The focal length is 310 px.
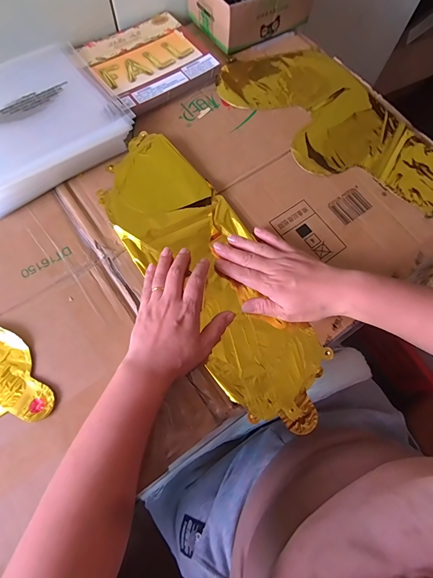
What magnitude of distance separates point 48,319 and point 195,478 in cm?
32.3

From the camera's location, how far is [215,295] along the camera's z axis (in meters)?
0.389

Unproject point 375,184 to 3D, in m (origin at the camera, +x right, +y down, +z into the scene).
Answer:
(0.236, -0.155, 0.457)

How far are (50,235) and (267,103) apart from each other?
1.264ft

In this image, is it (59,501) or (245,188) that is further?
(245,188)

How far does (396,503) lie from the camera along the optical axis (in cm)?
22.3

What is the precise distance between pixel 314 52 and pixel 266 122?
0.199 m

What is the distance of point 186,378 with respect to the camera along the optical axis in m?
0.357

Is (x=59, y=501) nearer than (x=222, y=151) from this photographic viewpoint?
Yes

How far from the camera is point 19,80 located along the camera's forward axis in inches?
18.36

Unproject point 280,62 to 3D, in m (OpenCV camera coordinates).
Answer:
(0.112, -0.392, 0.533)

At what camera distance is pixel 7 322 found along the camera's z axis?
0.361m

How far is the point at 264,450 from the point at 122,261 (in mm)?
327

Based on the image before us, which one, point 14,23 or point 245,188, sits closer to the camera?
point 245,188

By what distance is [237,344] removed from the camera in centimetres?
37.0

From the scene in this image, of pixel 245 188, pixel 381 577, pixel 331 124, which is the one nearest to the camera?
pixel 381 577

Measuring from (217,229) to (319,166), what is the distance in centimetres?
18.6

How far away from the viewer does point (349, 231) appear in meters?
0.429

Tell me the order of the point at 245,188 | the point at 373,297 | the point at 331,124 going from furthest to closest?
the point at 331,124 > the point at 245,188 > the point at 373,297

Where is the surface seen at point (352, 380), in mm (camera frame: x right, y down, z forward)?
(244, 163, 554)

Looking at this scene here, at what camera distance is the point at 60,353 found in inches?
14.01

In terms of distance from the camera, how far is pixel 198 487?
1.525ft

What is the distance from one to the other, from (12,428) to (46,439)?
0.039 m
